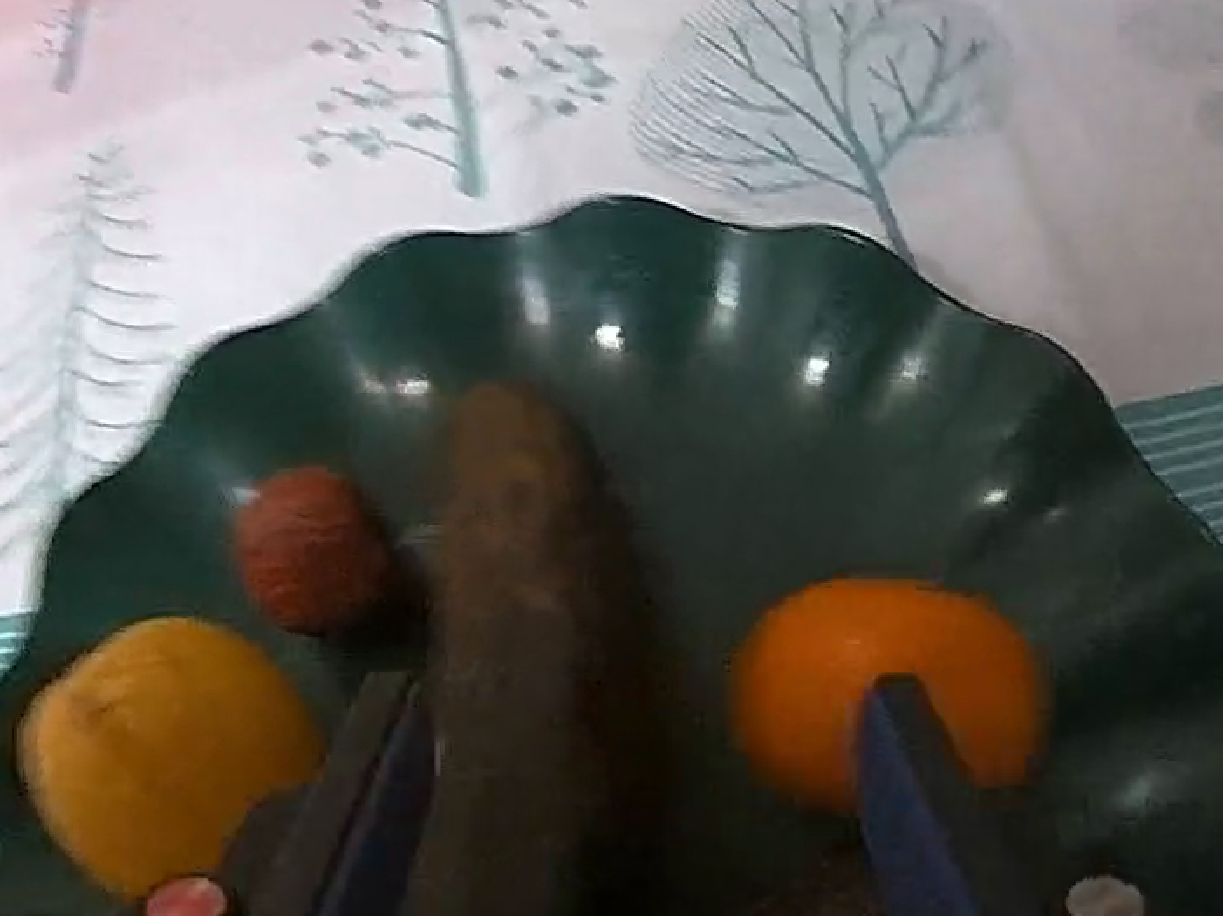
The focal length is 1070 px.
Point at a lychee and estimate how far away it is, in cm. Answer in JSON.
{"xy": [311, 548], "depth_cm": 18.1}
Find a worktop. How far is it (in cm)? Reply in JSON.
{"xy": [220, 60], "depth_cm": 29.2}
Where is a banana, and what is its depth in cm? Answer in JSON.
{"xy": [508, 705], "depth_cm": 15.6}
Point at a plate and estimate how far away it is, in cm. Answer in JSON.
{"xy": [988, 339], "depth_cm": 18.5}
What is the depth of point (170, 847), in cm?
14.5
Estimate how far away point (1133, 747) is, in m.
0.156
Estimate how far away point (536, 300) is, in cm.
20.9
